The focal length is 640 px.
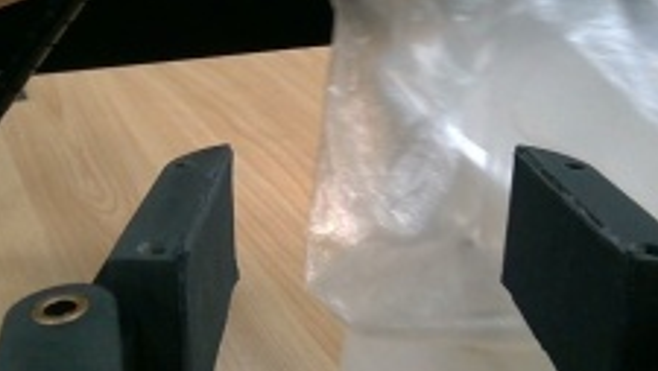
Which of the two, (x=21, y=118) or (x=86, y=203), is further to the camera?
(x=21, y=118)

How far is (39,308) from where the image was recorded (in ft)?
0.222

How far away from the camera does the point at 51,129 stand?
16.24 inches

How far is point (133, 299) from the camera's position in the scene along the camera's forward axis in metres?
0.073

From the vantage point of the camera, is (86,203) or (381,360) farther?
(86,203)

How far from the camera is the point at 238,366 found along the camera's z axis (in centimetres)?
27.8

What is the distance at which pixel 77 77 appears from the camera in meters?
0.482

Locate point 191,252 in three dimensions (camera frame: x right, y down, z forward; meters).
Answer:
(-0.016, 0.008, 0.076)

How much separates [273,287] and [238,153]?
0.129m

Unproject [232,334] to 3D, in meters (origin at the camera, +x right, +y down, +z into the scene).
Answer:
(-0.044, 0.068, 0.293)

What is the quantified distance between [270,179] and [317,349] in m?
0.140

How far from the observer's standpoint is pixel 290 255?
0.345 meters

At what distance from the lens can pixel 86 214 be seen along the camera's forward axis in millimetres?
347

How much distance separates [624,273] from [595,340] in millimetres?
10

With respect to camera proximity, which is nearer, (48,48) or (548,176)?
(548,176)

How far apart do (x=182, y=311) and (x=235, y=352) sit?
0.724 ft

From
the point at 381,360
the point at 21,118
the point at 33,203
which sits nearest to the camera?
the point at 381,360

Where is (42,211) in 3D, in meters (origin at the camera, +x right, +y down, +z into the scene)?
(-0.156, 0.014, 0.342)

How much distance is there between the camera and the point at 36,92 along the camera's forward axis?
1.480ft

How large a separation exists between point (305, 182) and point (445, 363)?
0.783 feet

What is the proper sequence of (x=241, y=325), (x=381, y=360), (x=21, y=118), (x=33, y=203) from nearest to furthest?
1. (x=381, y=360)
2. (x=241, y=325)
3. (x=33, y=203)
4. (x=21, y=118)

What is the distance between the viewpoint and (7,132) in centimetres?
40.2
